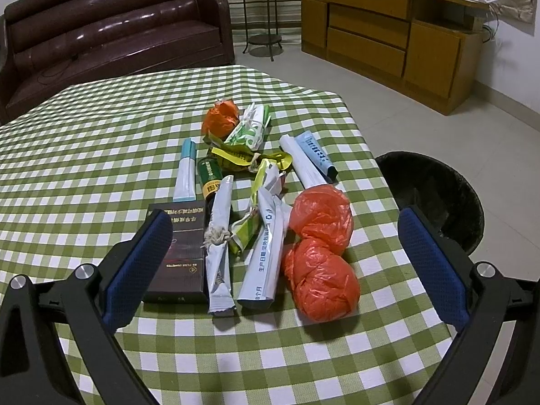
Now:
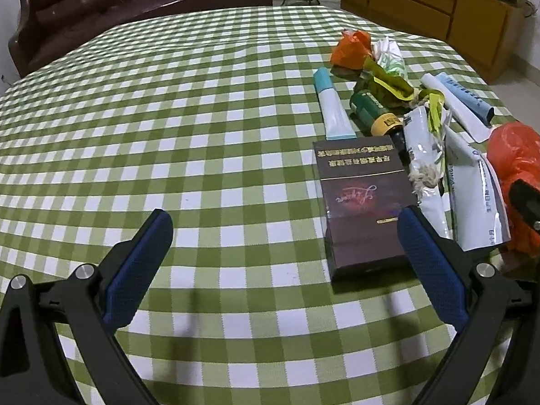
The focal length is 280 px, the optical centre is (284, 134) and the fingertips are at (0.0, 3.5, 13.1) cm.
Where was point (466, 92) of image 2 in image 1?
[315, 151]
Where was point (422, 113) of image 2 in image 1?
[229, 182]
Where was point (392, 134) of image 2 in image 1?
[210, 198]
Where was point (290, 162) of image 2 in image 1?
[143, 217]
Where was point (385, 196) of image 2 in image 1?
[181, 248]
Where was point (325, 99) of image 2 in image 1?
[181, 167]
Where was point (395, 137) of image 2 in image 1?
[210, 201]
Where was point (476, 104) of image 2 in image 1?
[319, 163]
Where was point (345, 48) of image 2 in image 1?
[208, 120]
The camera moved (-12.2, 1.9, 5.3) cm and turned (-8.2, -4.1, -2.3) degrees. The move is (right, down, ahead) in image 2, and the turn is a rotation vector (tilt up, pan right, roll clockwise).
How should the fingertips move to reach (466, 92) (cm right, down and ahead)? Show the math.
Match in image 1: (315, 151)
Lens distortion: too large to triangulate
Estimated depth ≈ 22.4 cm
Right of the camera ≈ 17.3 cm
Down from the camera ≈ -4.0 cm
Offset = (right, down, depth) - fingertips = (17.3, -4.0, 22.4) - (0.0, 3.5, 13.1) = (17.3, -7.5, 9.3) cm
Between the fingers? no
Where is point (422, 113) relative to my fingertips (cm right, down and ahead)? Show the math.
Match in image 1: (229, 182)
Lens distortion: too large to triangulate
Estimated depth ≈ 17.3 cm
Right of the camera ≈ 9.3 cm
Down from the camera ≈ -1.4 cm
Offset = (right, down, depth) - fingertips = (9.3, -1.4, 17.3) - (0.0, 3.5, 13.1) = (9.3, -4.9, 4.2) cm
Between the fingers? no
